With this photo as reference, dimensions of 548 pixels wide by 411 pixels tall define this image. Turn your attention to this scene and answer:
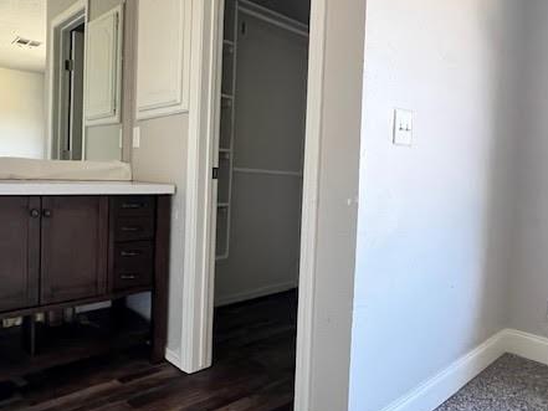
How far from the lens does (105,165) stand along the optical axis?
213 centimetres

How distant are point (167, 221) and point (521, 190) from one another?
196cm

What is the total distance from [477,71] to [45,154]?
212 centimetres

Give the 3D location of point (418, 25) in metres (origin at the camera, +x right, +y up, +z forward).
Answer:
(0.52, 0.66, 1.53)

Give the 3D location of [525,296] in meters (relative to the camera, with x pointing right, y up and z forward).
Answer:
(1.39, -0.50, 2.49)

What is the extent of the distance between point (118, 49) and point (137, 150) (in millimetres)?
589

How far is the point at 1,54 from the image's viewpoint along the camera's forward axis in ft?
6.00

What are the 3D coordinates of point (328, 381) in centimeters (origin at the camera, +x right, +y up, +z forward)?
(17, -59, 142)

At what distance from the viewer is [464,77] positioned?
187 cm

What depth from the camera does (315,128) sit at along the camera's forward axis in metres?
1.41

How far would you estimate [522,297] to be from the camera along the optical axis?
8.20 ft

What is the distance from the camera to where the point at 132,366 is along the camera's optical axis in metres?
1.97

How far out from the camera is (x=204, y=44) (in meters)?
1.86

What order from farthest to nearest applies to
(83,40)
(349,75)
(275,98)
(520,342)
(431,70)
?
1. (275,98)
2. (520,342)
3. (83,40)
4. (431,70)
5. (349,75)

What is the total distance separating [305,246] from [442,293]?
75 centimetres

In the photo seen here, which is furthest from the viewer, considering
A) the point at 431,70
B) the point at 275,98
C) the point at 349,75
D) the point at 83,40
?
the point at 275,98

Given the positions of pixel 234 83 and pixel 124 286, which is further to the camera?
pixel 234 83

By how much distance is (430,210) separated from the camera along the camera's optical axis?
1.70m

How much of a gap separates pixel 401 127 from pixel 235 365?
1407mm

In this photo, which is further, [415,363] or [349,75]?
[415,363]

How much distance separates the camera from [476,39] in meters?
1.94

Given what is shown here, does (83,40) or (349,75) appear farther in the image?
(83,40)

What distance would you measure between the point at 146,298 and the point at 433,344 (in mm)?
1464
